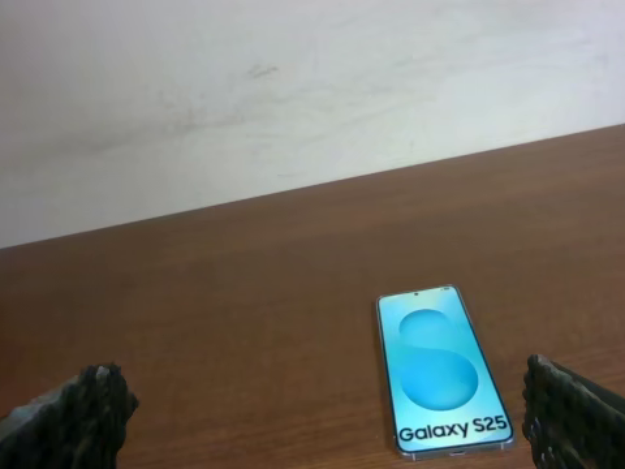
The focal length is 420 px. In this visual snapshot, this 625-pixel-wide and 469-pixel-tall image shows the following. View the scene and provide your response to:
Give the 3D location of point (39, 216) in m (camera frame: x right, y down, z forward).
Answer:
(-0.407, -0.026, 0.645)

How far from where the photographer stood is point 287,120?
1.911 feet

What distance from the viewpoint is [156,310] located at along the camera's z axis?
0.44 m

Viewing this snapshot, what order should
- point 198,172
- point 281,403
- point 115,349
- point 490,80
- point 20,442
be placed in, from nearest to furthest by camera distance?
point 20,442
point 281,403
point 115,349
point 490,80
point 198,172

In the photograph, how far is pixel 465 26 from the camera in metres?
0.53

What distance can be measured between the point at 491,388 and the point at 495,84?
443mm

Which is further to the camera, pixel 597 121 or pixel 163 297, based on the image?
pixel 597 121

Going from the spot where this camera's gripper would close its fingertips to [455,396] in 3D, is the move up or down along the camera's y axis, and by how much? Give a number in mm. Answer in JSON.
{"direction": "down", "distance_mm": 71}

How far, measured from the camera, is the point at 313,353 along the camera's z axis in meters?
0.34

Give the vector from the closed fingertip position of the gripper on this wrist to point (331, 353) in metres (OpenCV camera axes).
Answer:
(0.012, 0.061, 0.240)

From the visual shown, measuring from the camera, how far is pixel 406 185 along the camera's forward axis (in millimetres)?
564

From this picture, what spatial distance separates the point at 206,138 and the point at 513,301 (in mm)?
443

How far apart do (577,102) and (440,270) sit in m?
0.38

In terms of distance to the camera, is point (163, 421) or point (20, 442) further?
point (163, 421)

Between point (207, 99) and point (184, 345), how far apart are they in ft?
1.10

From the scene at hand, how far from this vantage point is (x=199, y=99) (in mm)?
567

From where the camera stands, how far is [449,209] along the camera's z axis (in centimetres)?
48.9

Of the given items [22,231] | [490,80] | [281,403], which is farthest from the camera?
[22,231]

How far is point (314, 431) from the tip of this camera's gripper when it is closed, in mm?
208

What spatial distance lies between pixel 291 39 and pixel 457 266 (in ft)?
1.15

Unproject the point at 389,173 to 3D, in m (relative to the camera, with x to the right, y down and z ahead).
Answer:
(0.112, -0.087, 0.608)

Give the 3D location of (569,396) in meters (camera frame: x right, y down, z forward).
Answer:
(0.050, 0.032, 0.080)

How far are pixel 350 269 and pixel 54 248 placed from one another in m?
0.47

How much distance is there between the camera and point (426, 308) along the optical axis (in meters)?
0.34

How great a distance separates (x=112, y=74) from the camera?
551 millimetres

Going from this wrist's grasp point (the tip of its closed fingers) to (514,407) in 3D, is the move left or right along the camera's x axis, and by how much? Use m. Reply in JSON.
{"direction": "right", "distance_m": 0.125}

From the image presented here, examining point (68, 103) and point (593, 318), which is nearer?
point (593, 318)
